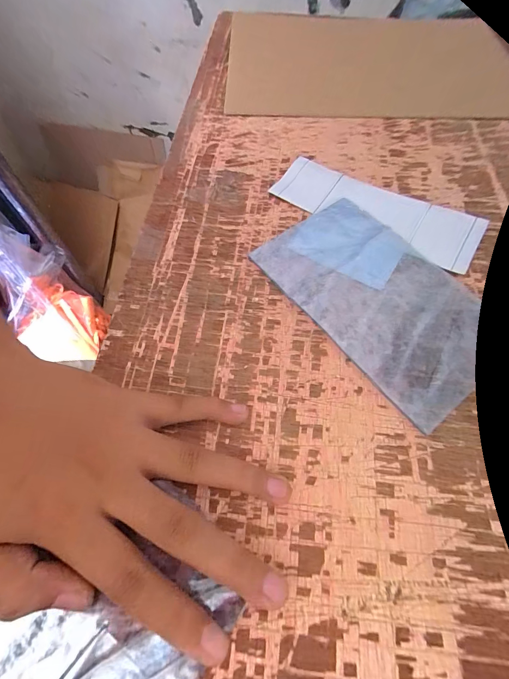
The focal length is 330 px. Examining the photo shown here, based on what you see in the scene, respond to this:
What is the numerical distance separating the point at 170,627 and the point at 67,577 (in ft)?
0.164

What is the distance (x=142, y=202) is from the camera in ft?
3.782

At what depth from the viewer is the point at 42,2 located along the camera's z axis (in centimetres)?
88.1

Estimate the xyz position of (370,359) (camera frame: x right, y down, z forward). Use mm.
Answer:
(74, 13, 212)

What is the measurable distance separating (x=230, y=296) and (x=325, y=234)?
0.306 feet

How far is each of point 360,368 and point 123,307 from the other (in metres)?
0.167

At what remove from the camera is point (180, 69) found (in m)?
0.854

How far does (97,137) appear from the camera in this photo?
1.101 m

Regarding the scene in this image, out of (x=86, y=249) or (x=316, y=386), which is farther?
(x=86, y=249)

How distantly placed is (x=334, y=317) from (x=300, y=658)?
0.179 meters

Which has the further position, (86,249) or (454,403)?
(86,249)

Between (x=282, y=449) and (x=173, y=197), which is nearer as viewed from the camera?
(x=282, y=449)

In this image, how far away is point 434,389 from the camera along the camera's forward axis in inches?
8.01

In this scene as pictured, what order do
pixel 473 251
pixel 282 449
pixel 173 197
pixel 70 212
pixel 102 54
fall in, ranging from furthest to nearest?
1. pixel 70 212
2. pixel 102 54
3. pixel 173 197
4. pixel 473 251
5. pixel 282 449

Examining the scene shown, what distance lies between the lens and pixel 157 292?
0.241m

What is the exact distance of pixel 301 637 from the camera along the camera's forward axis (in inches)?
5.88

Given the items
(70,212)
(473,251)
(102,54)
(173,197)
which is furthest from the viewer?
(70,212)

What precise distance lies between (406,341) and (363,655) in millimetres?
163

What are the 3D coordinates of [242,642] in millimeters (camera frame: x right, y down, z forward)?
(-5, 136, 149)

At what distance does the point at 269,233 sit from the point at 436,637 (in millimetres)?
261

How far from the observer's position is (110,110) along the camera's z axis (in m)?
1.027

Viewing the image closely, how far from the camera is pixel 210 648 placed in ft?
0.453

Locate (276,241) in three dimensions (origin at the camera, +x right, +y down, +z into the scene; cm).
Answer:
(1.8, -7.8, 26.3)
